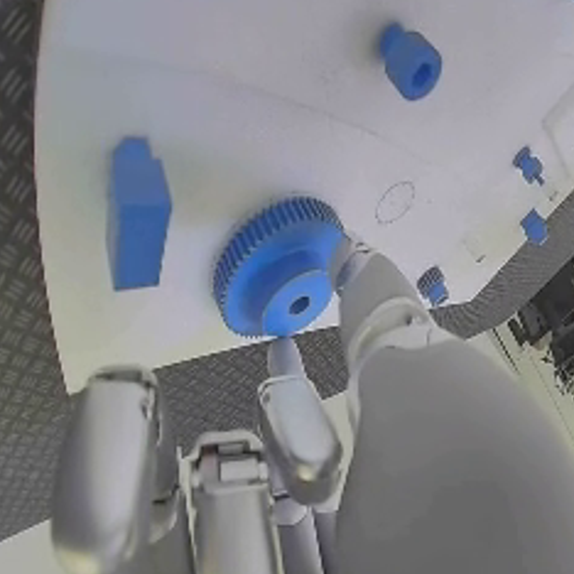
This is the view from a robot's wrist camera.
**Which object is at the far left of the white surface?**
A blue block with a narrower top

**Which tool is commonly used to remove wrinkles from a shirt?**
An iron

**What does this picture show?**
A grey robotic hand holds a toothed blue wheel over a white surface with several other blue parts on it.

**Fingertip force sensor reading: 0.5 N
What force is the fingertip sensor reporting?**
0.5 N

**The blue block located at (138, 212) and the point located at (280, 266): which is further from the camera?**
point located at (280, 266)

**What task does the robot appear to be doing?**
Picking up or placing a gear

